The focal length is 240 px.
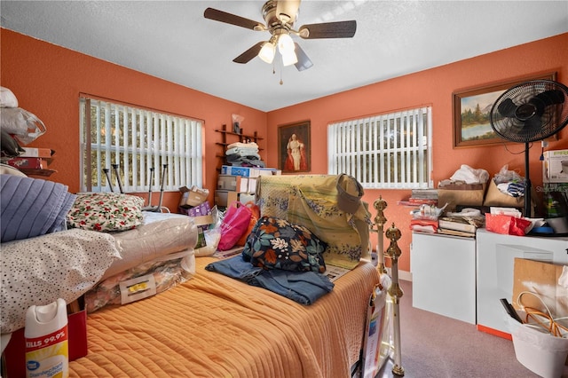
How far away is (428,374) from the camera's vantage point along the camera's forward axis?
1.56 meters

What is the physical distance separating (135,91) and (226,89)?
3.78ft

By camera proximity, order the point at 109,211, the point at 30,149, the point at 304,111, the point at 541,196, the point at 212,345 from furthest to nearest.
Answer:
1. the point at 304,111
2. the point at 541,196
3. the point at 30,149
4. the point at 109,211
5. the point at 212,345

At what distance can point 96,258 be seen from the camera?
799 millimetres

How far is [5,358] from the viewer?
0.64m

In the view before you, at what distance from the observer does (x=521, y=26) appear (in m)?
2.06

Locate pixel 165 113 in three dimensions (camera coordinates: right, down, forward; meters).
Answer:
(-1.55, -0.99, 3.10)

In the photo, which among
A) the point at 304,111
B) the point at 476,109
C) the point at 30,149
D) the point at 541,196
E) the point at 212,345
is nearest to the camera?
the point at 212,345

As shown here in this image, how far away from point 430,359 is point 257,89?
11.5ft

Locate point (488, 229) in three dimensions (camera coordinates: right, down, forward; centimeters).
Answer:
(181, 36, 209)

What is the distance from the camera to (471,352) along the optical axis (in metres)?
1.77

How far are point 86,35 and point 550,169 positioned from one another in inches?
170

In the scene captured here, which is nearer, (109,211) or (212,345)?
(212,345)

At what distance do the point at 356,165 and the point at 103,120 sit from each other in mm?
3237

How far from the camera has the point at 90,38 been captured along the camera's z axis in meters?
2.20

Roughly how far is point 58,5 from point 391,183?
12.1 feet

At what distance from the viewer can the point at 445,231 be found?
229 cm

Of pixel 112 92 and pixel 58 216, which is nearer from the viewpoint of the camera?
pixel 58 216

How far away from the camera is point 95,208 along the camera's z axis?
3.37ft

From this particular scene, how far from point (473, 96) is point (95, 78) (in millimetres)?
4090

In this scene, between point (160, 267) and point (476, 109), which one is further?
point (476, 109)

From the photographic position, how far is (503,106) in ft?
6.85

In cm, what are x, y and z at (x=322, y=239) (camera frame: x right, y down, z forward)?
(26, 34, 158)
